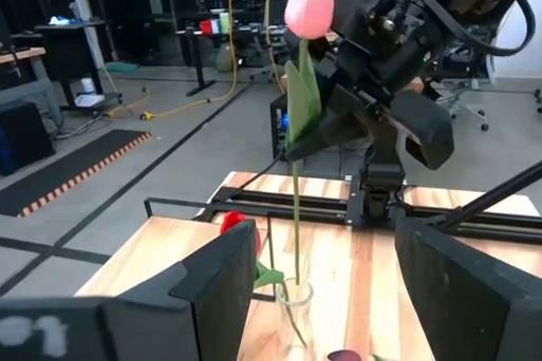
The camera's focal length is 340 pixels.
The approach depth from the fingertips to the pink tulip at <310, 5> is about 0.150 meters.
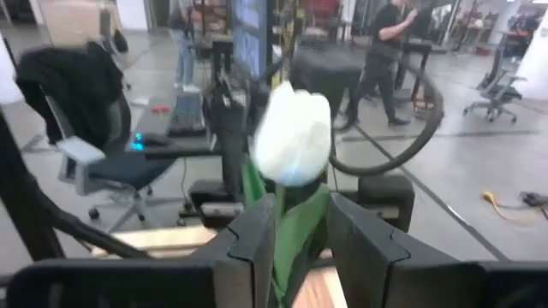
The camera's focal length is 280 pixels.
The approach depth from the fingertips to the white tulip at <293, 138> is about 0.031 meters.
